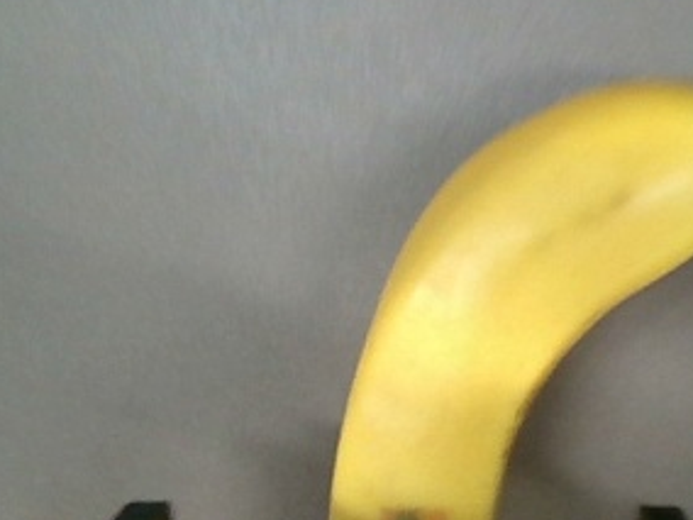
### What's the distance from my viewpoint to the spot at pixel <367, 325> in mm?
203

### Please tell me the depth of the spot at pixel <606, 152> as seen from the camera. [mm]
158

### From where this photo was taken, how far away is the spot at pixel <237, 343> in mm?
212

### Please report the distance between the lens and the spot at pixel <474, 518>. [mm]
165

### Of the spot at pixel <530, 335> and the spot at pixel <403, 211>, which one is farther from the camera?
spot at pixel <403, 211>

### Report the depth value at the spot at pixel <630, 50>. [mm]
181

